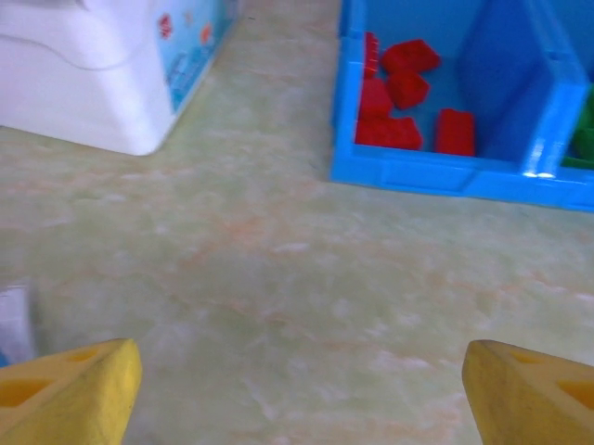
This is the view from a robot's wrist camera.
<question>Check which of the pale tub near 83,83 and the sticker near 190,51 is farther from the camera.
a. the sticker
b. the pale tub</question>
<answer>a. the sticker</answer>
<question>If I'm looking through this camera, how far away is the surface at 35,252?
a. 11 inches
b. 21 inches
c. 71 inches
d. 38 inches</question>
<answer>a. 11 inches</answer>
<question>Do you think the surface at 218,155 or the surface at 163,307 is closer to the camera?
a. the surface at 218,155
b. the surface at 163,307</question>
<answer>b. the surface at 163,307</answer>
